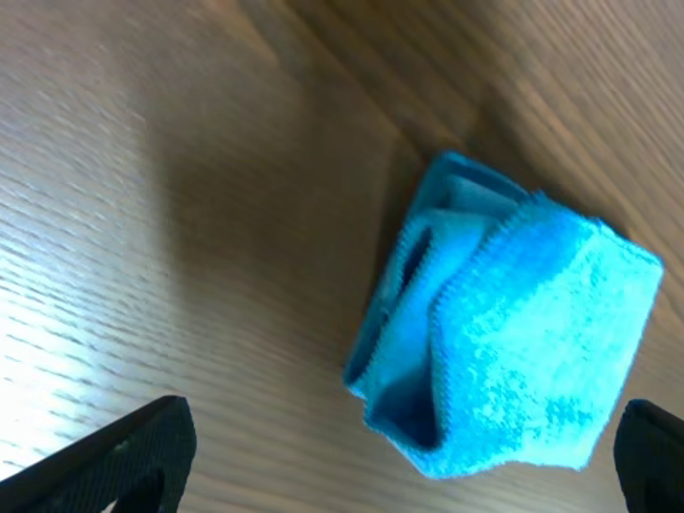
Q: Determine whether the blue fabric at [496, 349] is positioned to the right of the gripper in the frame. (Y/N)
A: Y
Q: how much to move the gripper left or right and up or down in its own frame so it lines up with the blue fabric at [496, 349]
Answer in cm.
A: right 4.2 centimetres; down 4.9 centimetres
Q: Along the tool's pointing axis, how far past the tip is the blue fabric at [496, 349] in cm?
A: approx. 8.9 centimetres
